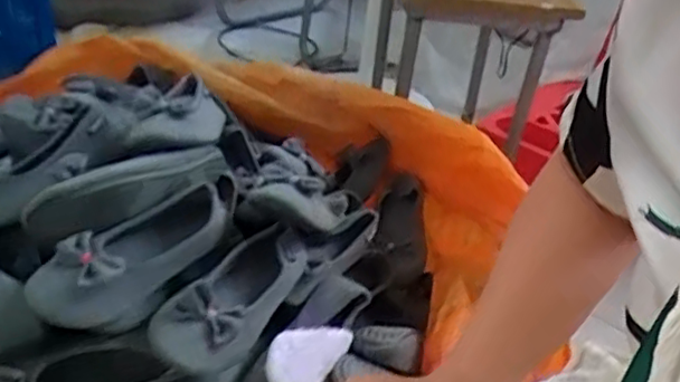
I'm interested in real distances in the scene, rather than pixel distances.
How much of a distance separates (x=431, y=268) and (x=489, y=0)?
1.604ft

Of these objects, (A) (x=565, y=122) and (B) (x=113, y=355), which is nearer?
(A) (x=565, y=122)

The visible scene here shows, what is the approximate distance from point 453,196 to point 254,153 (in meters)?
0.330

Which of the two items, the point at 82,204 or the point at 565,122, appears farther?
the point at 82,204

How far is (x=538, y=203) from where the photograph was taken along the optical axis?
47.5 cm

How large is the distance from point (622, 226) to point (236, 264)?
0.450m

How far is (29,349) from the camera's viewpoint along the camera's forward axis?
68.9cm

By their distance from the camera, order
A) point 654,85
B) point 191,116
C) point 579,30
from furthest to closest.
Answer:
point 579,30
point 191,116
point 654,85

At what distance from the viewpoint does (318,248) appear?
0.961m

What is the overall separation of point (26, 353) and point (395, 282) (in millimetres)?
546

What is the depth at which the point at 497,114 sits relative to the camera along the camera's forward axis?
156.7 centimetres

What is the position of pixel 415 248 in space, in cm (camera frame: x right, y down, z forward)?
(12.0, 9.2, 109.9)

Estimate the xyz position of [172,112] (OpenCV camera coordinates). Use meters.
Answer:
(-0.203, -0.096, 0.836)

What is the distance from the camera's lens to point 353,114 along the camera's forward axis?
50.59 inches

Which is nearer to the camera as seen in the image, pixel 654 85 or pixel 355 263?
pixel 654 85

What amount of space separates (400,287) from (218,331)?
42.4 cm

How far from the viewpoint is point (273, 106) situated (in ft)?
4.557

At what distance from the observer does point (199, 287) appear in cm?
71.3

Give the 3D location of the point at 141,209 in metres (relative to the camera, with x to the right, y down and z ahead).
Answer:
(-0.216, 0.020, 0.752)

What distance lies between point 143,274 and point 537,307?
0.426 metres

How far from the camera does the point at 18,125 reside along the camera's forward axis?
99.7 cm

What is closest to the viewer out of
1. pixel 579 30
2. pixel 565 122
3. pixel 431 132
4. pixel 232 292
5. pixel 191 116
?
pixel 565 122

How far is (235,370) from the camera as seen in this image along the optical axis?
0.771 m
